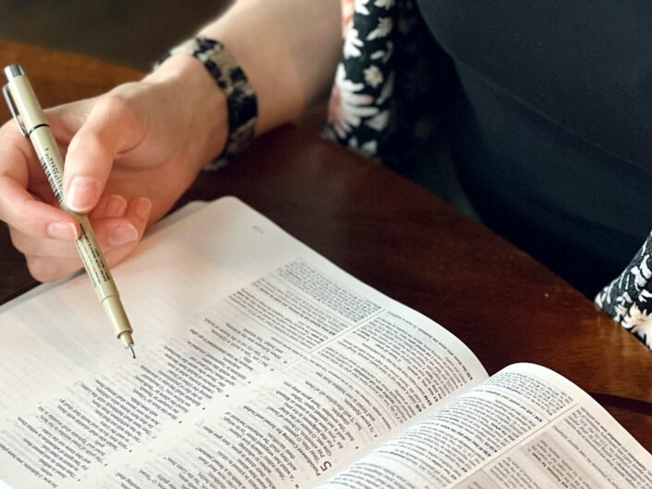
Along its longest axis, how long is the pen? Tell me briefly.
=> Probably 12.7 cm.
i need the depth for the pen
Tell me briefly.
=> Roughly 65.9 cm.
